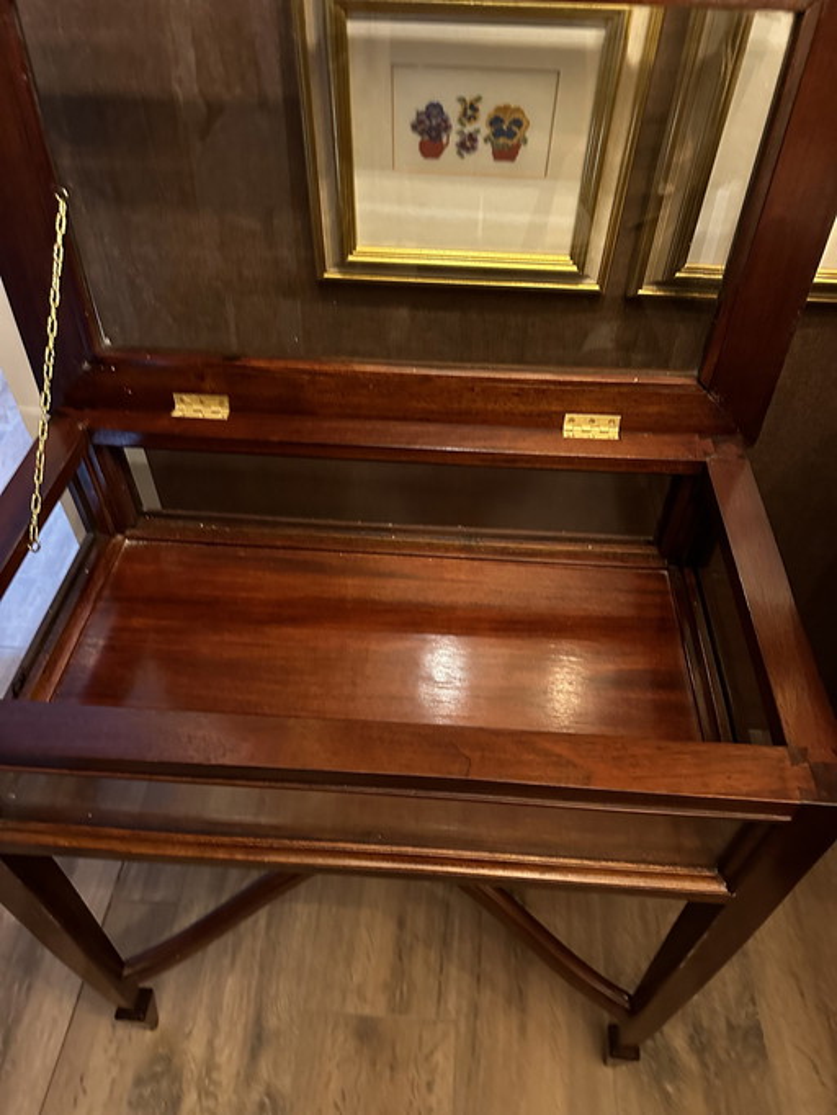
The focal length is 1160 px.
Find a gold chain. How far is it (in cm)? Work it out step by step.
Position in the image: (49, 363)
Edge pixels: (33, 553), (62, 190)
Size in pixels = √((62 - 33)² + (553 - 190)²) = 364 px
Physical size ≈ 25.0 cm
Distance from the camera = focal length × physical size / size in pixels = 1160 × 25.0 / 364 = 79.7 cm
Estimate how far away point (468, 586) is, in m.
0.885
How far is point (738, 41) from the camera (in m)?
0.698
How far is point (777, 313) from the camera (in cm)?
75.3
